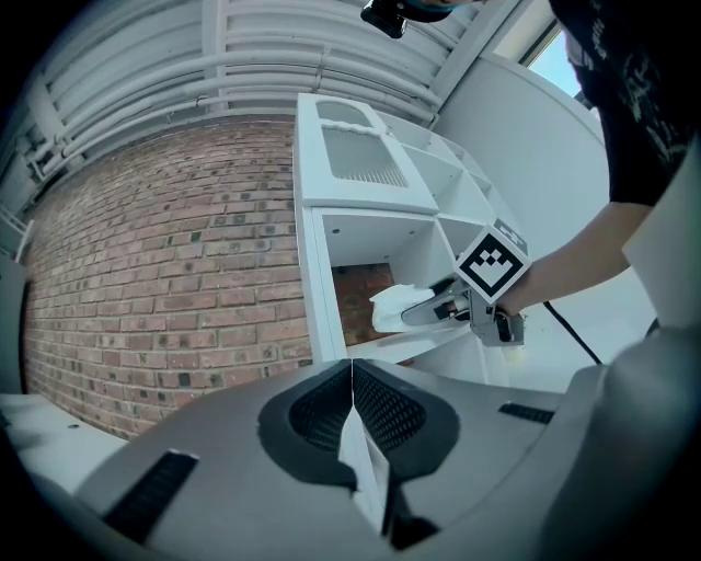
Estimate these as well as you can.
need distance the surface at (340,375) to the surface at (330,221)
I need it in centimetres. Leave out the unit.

24.5

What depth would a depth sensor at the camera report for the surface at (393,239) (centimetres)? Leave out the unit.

38.5

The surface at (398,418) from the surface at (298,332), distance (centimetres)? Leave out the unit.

44.6

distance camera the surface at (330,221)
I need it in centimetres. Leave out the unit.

27.7

